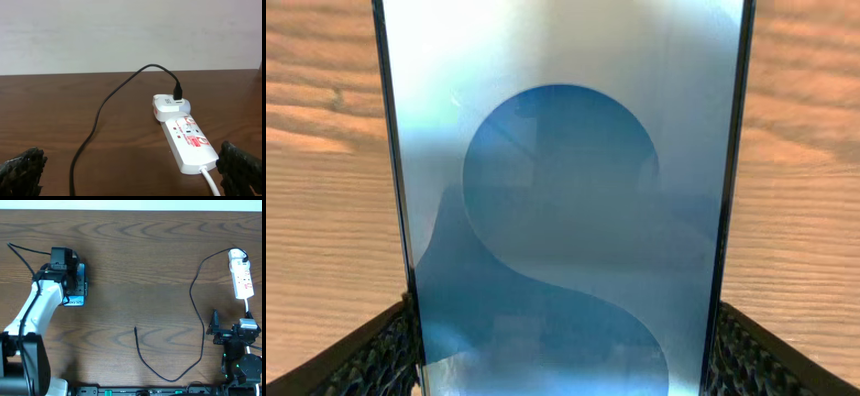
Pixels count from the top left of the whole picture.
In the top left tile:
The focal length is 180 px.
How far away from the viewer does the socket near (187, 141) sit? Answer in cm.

30.4

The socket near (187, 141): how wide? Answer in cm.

6.5

